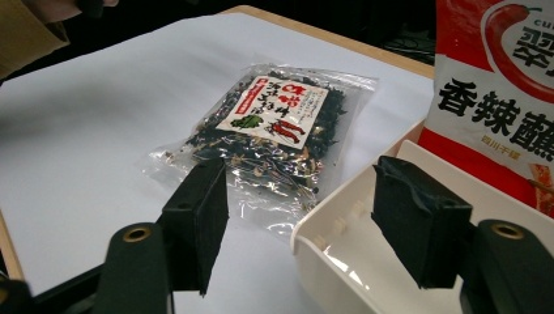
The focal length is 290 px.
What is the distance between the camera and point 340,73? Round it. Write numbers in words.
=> forty centimetres
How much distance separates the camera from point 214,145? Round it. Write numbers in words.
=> thirty centimetres
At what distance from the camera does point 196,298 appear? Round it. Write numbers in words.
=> twenty-two centimetres
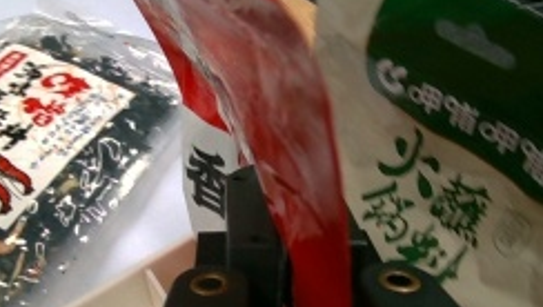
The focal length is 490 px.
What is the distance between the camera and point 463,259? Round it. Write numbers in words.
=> seventeen centimetres
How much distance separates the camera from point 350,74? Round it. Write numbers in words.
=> eighteen centimetres
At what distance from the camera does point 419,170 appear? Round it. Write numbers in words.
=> seventeen centimetres
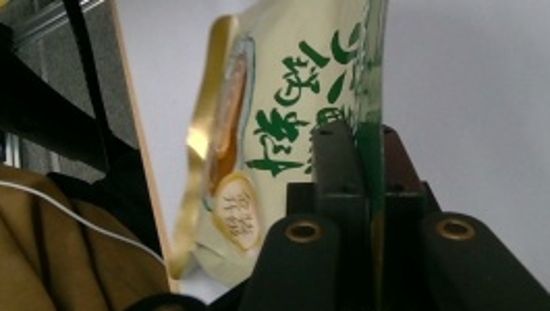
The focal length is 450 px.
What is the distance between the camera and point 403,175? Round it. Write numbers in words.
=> eight centimetres
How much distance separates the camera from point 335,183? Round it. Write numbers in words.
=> eight centimetres
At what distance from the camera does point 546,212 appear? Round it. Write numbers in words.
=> fifteen centimetres
